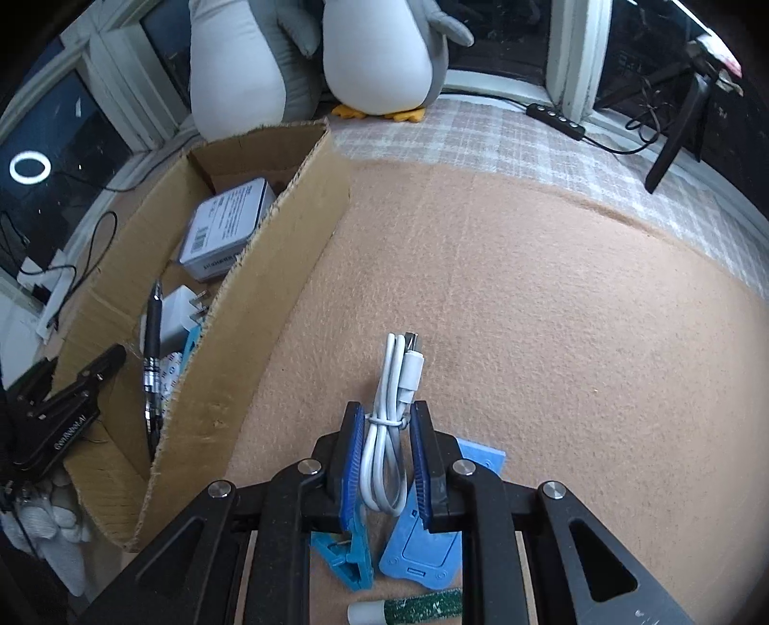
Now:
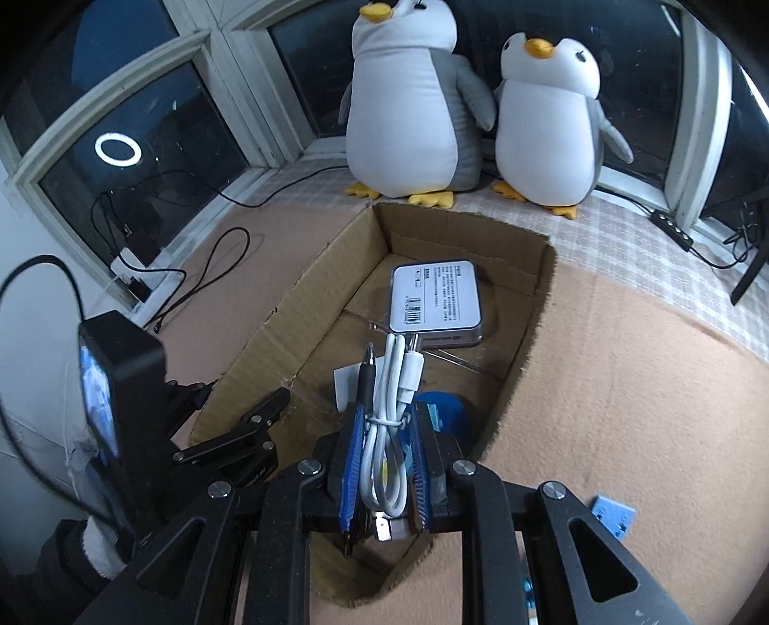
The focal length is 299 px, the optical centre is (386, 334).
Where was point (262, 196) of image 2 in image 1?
[139, 179]
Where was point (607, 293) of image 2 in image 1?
[448, 180]
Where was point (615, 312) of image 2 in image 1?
[458, 198]
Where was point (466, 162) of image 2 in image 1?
[296, 93]
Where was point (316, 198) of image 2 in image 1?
hidden
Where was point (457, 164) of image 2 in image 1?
[286, 97]
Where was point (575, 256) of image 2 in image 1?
[411, 153]
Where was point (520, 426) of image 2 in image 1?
[315, 344]
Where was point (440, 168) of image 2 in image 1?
[269, 105]
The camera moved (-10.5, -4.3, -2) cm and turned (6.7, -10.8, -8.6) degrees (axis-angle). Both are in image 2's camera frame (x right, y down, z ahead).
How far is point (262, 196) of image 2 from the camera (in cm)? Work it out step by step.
Match in image 1: (139, 179)
Lens distortion: too large to triangulate
Estimated depth ≈ 48.0 cm
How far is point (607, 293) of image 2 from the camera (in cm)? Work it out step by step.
Match in image 1: (448, 180)
Lens distortion: too large to triangulate
Estimated depth ≈ 21.7 cm
